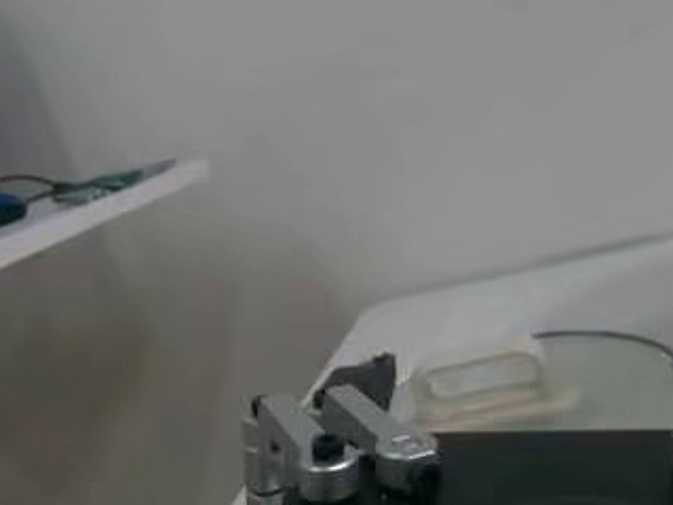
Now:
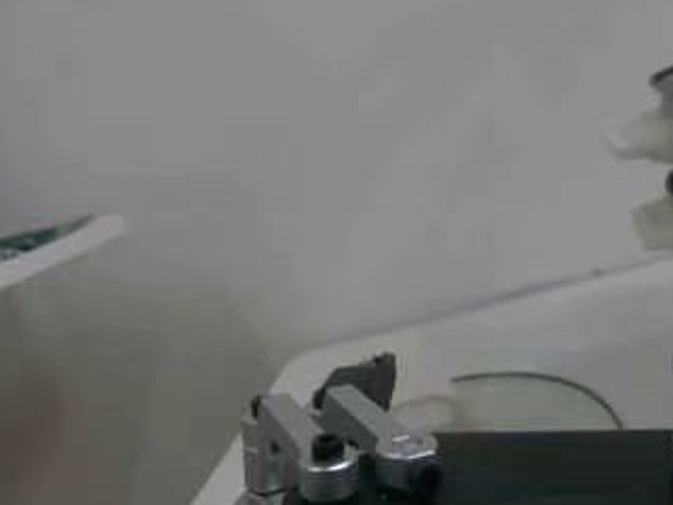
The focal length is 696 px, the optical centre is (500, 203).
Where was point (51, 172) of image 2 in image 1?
[137, 117]
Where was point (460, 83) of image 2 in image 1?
[544, 29]
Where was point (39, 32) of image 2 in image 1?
out of view
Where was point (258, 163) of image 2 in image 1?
[336, 111]
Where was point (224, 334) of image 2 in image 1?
[302, 282]
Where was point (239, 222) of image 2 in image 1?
[317, 170]
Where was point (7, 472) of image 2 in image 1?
[100, 404]
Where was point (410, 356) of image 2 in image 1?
[487, 309]
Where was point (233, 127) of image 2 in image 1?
[311, 74]
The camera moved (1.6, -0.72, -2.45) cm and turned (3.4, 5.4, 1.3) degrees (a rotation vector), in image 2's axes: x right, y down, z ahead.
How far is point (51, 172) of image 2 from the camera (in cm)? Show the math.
Same point in image 1: (137, 117)
Lens distortion: small
Without the rotation = (137, 117) rotated by (-3.4, -5.4, -1.3) degrees = (50, 164)
Shift in y = 164 - 172 = -8 px, too small to triangulate
Estimated depth ~ 76.1 cm
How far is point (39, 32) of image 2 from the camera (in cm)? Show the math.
Same point in image 1: out of view, so can't triangulate
Estimated depth ~ 73.0 cm
